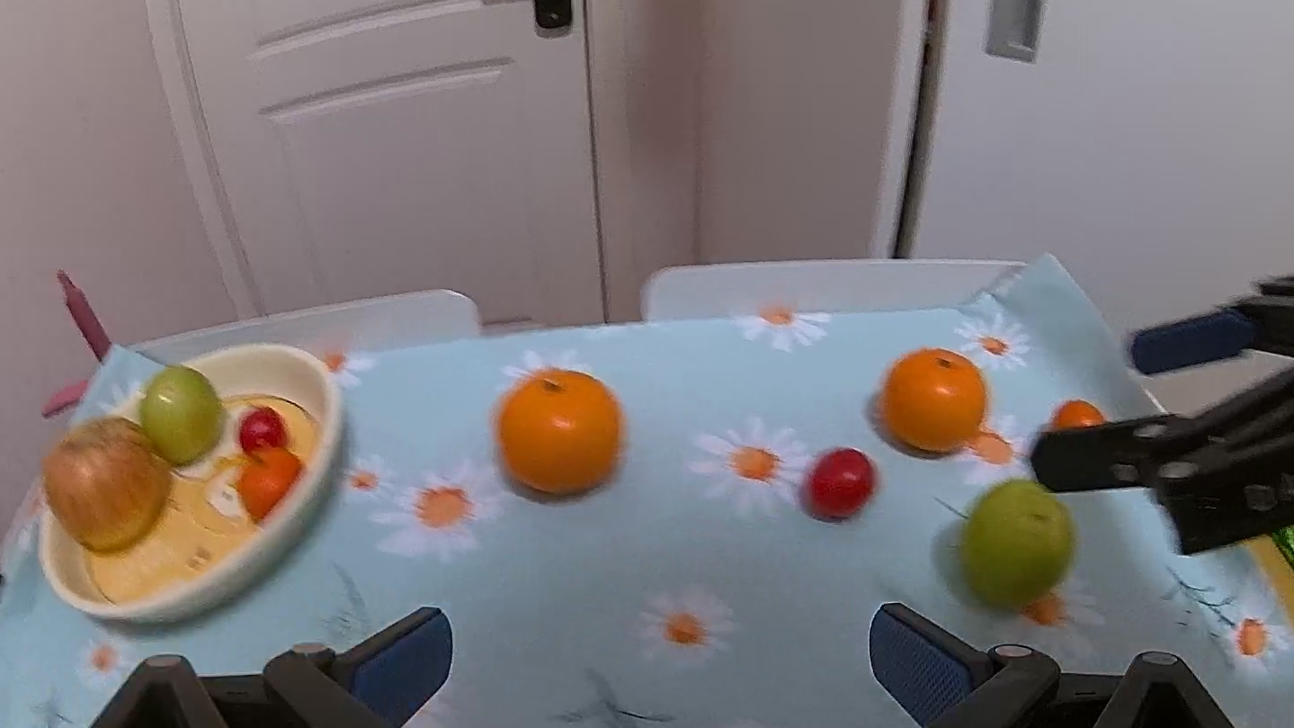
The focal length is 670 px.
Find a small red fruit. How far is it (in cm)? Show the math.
Location: (840, 481)
Edge pixels: (840, 448), (840, 518)
Size in pixels = 518 - 448 = 70 px
Actual size ≈ 3.2 cm
Depth = focal length * actual size / size in pixels = 670 * 3.2 / 70 = 30.6 cm
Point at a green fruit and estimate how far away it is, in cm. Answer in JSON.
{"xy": [1020, 543], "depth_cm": 23.7}
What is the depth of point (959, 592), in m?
0.269
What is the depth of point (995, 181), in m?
0.438
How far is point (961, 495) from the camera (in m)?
0.310
